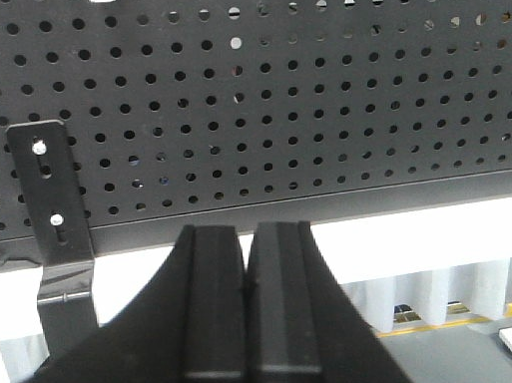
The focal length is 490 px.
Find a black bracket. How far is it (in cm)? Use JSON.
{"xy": [38, 144], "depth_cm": 26.3}
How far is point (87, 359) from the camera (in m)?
0.065
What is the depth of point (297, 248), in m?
0.095
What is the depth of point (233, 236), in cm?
10.1
